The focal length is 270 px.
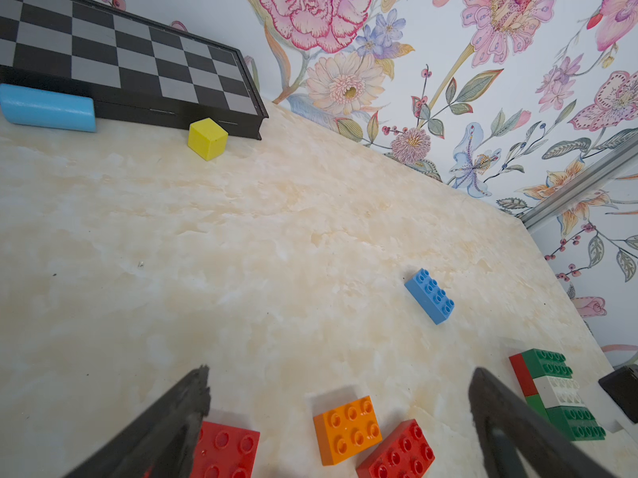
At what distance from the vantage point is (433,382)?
0.293 meters

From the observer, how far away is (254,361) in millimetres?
231

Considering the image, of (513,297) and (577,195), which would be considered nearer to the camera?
(513,297)

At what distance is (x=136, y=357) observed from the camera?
0.202m

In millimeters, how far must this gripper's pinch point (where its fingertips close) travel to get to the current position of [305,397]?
158

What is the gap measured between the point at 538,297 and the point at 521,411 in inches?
23.06

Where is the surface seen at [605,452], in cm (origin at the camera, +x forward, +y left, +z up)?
(34.3, -39.4, -27.5)

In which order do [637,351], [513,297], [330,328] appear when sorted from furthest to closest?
[637,351], [513,297], [330,328]

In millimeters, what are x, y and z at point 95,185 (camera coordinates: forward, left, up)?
(259, 200, 46)

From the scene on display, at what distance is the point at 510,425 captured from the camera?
7.1 cm

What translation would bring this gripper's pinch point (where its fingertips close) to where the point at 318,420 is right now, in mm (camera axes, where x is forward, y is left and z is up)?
(121, 8, -87)

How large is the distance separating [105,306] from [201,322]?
0.215ft

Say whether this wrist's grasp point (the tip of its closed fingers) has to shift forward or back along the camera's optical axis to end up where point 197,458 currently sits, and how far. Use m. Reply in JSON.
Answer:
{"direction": "forward", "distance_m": 0.074}

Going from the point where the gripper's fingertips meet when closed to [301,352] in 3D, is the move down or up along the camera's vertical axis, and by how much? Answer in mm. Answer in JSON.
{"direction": "down", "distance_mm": 49}

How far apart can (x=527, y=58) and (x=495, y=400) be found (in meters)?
0.594

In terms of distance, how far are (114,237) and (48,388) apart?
10.7 cm

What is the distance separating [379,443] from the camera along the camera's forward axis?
0.758 feet

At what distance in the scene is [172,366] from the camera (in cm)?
20.7

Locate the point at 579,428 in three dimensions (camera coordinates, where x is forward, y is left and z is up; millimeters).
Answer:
(286, -298, -202)

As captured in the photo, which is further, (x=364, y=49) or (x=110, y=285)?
(x=364, y=49)

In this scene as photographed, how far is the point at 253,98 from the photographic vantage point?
14.97 inches

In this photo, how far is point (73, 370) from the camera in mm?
185

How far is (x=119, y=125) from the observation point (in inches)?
12.05

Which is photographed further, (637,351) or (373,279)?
(637,351)

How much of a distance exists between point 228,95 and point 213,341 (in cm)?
28.9

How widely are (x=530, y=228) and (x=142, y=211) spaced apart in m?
0.908

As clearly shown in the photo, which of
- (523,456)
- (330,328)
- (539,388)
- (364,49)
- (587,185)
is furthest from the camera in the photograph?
(587,185)
